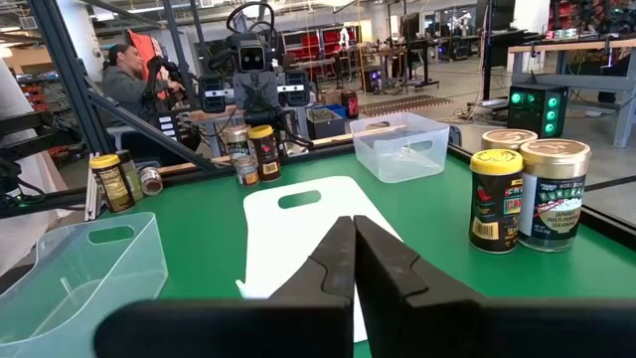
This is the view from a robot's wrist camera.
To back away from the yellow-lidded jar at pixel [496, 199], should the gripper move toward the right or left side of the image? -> left
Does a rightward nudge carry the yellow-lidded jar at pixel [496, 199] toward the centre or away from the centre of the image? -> away from the centre
